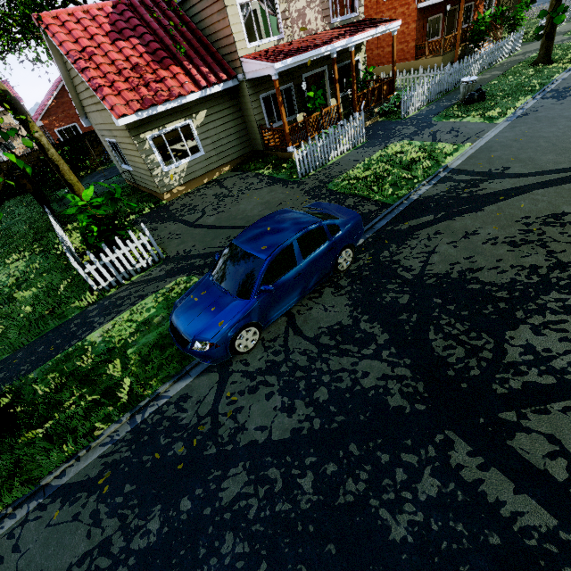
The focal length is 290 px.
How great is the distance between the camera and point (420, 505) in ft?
10.3

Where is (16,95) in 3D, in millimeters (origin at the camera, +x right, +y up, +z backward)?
(-40867, 28804, -43375)

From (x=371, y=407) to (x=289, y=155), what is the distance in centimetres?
1115

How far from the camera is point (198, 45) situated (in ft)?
38.1

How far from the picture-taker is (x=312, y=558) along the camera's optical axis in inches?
119

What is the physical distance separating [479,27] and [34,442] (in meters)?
30.3

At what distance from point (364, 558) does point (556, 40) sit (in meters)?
30.0

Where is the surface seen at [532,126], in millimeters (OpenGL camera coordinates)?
(8566, 5530, -9914)

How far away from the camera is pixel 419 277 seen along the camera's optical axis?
5.73 meters

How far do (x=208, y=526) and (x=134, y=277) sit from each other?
6.64m

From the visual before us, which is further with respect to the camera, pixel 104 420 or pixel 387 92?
pixel 387 92

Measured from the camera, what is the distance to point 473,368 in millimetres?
4113

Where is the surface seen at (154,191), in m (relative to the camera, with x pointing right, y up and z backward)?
(-5.84, 4.21, -12.77)

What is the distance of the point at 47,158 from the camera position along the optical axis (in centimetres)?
1002

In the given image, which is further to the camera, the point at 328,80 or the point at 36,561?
the point at 328,80

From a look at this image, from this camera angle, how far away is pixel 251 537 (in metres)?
3.27

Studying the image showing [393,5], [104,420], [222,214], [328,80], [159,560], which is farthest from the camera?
[393,5]

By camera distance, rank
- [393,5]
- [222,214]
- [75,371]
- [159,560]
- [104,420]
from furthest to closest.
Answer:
[393,5]
[222,214]
[75,371]
[104,420]
[159,560]

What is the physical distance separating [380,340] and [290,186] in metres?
7.48

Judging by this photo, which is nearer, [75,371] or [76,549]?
[76,549]

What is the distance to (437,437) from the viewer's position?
3580mm

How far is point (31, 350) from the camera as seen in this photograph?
22.3ft

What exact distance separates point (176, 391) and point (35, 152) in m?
24.7
